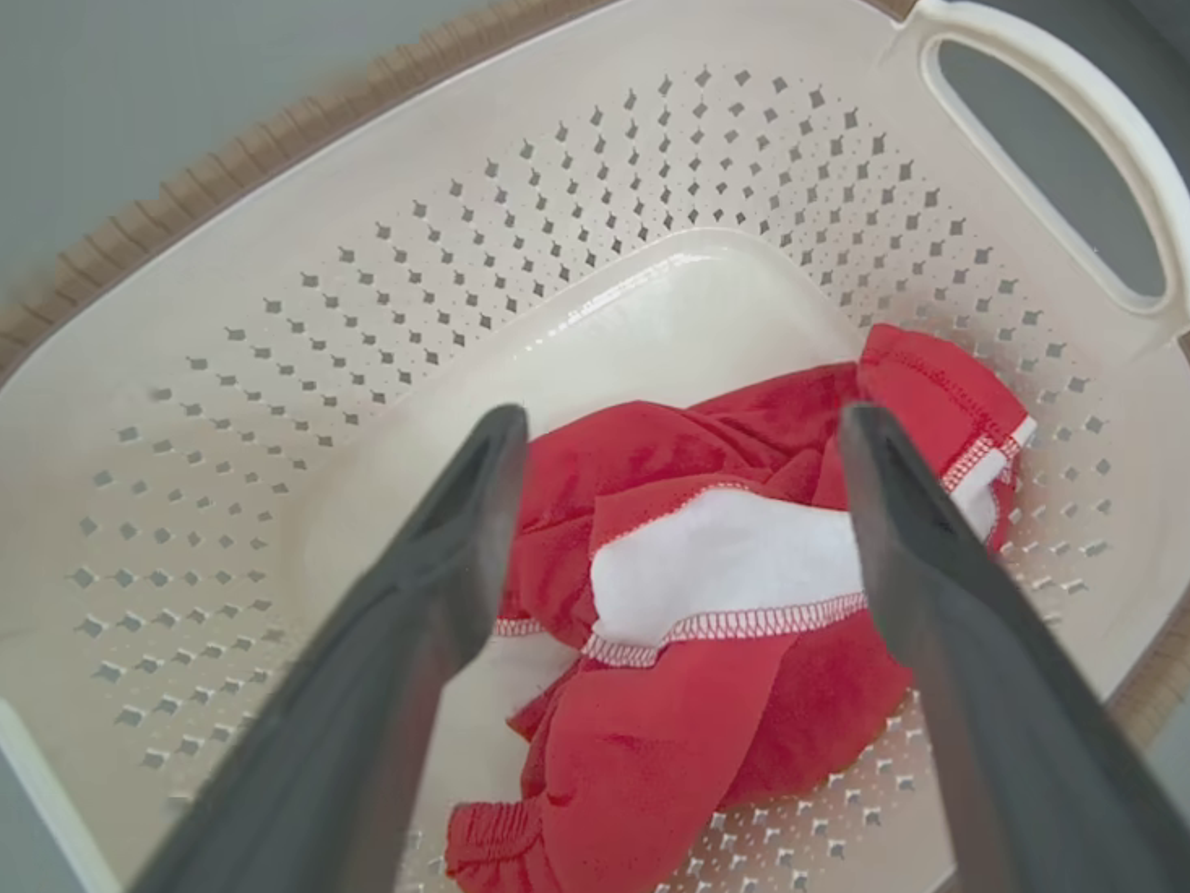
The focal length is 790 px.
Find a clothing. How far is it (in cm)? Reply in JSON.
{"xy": [681, 744], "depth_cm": 21.5}
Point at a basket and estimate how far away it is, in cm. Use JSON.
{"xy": [374, 93], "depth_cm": 19.8}
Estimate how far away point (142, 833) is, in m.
0.178
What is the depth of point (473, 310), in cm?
30.3
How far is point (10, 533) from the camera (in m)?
0.182
